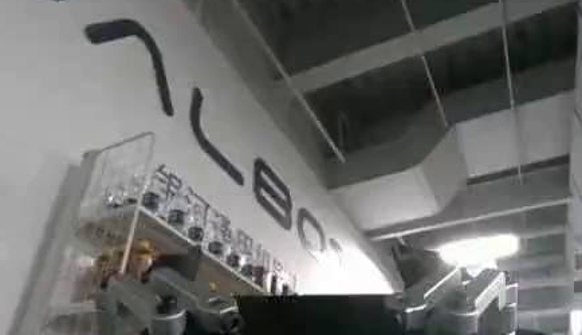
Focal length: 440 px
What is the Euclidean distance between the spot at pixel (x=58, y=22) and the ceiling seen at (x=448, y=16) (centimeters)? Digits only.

89.0

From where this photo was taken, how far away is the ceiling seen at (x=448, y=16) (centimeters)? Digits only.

106.2

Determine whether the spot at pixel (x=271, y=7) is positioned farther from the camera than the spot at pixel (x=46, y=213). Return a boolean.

True

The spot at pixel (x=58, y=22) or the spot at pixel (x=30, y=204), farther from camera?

spot at pixel (x=58, y=22)

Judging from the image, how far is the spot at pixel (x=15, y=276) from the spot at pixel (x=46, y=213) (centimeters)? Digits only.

6.9

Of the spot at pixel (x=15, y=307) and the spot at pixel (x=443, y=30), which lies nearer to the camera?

spot at pixel (x=15, y=307)

